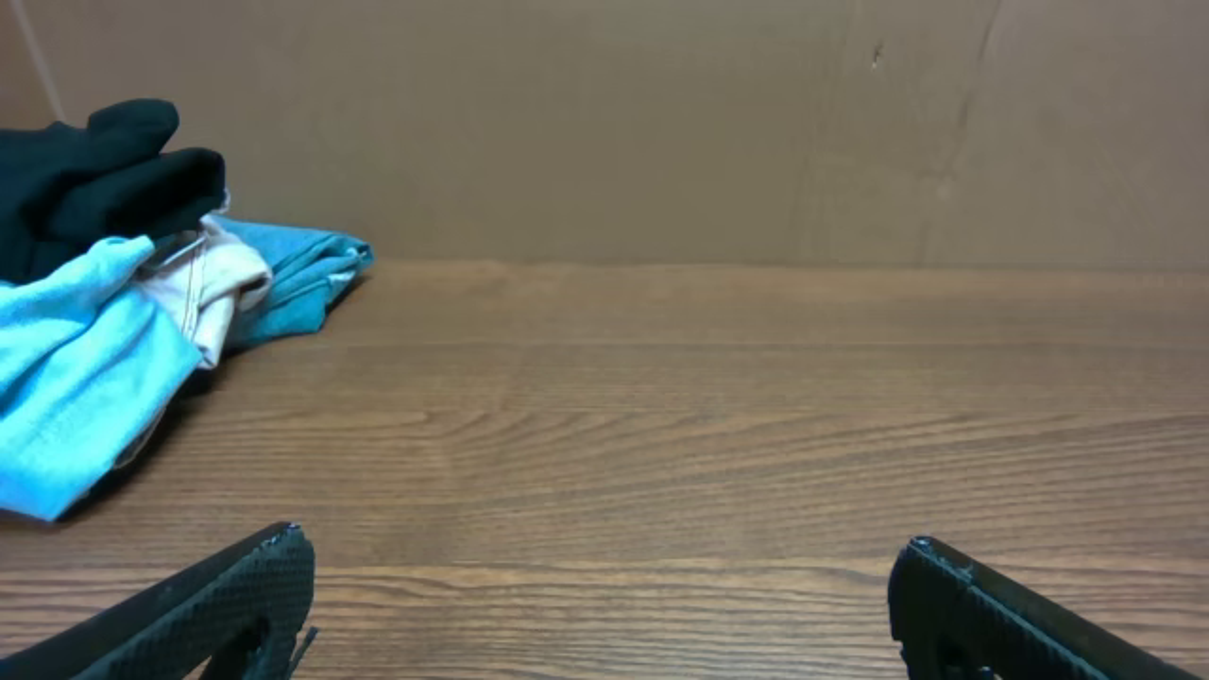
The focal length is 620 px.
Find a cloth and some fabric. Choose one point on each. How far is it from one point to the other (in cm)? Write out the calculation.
Cloth: pixel (99, 357), depth ≈ 32.9 cm
Fabric: pixel (316, 257), depth ≈ 51.1 cm
Offset across the image ≈ 8.5 cm
Depth offset = 51.1 - 32.9 = 18.2 cm
Total distance = √(offset across the image² + depth offset²) = √(8.5² + 18.2²) = 20.1 cm
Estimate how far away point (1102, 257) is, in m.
0.65
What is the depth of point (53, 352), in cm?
32.5
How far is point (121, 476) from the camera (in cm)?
33.6
